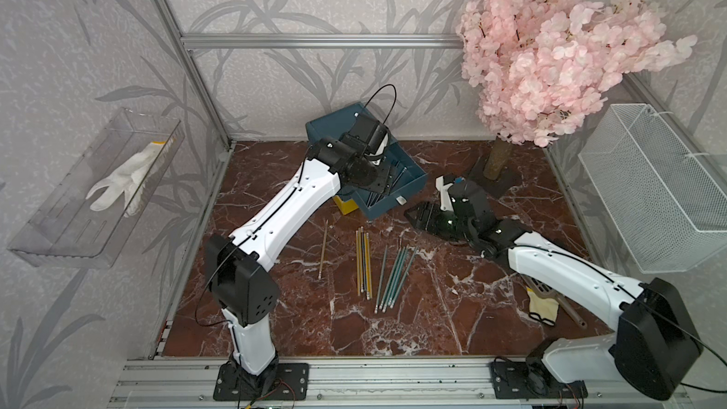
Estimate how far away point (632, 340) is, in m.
0.422
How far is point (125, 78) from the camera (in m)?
0.780
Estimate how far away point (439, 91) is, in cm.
112.8
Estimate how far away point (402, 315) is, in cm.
84.5
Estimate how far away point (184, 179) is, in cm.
102.4
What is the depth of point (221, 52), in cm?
100.7
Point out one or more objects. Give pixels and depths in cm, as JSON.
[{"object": "white work glove", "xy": [131, 180], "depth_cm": 64.9}, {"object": "pink artificial blossom tree", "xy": [539, 58], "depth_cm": 62.7}, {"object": "white wire mesh basket", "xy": [669, 222], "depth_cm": 62.9}]
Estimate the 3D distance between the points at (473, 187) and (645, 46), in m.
0.380
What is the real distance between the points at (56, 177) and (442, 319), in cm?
85.5
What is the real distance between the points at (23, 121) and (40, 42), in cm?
14.1
